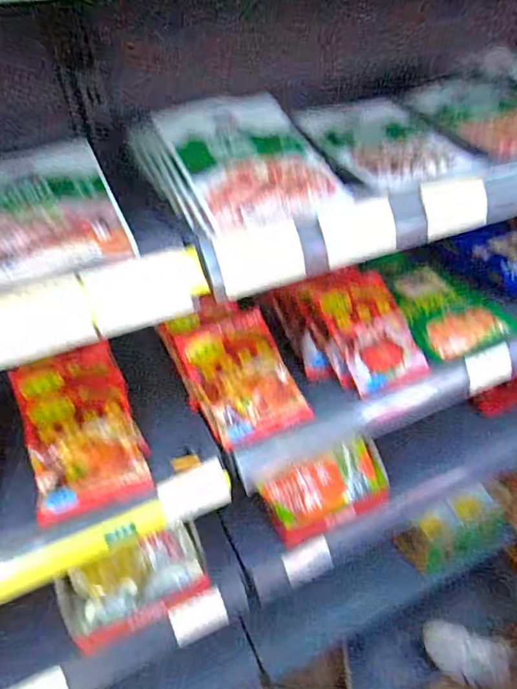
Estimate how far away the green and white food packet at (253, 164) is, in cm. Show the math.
Opposite edges: (127, 136), (350, 201)
True span ≈ 21.0 cm
Span in pixels = √((350 − 127)² + (201 − 136)²) = 232 px
Focal length ≈ 470 px
Depth = focal length × true span / span in pixels = 470 × 21.0 / 232 = 42.5 cm
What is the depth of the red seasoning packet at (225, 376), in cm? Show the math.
Opposite edges: (202, 301), (272, 435)
True span ≈ 17.3 cm
Span in pixels = √((272 − 202)² + (435 − 301)²) = 151 px
Depth = focal length × true span / span in pixels = 470 × 17.3 / 151 = 53.8 cm
